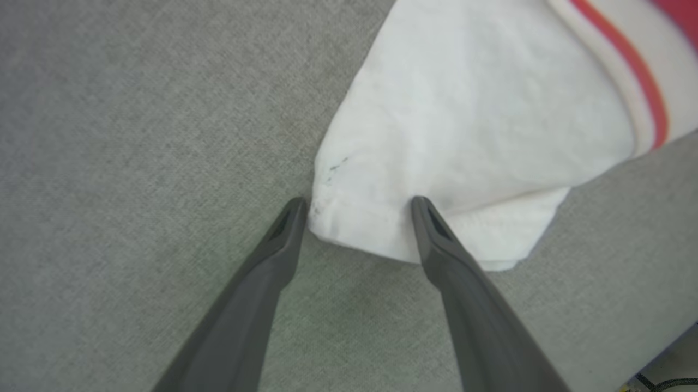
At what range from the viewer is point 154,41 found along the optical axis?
94mm

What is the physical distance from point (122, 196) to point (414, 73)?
0.12 meters

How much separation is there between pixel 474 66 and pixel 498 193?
0.164 ft

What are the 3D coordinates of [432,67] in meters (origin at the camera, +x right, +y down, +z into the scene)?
(0.032, -0.045, 0.099)

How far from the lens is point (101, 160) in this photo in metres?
0.10

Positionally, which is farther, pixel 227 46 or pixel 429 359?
pixel 429 359

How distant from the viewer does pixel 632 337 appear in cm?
13.1

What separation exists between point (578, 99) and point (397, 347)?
0.13 meters

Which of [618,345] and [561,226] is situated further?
[618,345]

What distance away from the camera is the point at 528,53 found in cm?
9.6

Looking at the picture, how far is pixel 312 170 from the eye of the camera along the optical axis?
103mm

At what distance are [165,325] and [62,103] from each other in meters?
0.10

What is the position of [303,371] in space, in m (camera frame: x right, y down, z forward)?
(-0.020, 0.083, 0.118)

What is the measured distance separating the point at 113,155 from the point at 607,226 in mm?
208

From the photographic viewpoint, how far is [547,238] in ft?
0.37

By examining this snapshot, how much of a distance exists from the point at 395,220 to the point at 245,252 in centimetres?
6.2

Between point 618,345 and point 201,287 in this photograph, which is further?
point 618,345

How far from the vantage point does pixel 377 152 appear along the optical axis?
0.334 feet

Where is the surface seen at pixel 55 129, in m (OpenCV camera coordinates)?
(-0.115, -0.023, 0.099)

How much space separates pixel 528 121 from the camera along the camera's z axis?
99mm

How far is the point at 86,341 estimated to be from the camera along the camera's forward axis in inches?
4.47
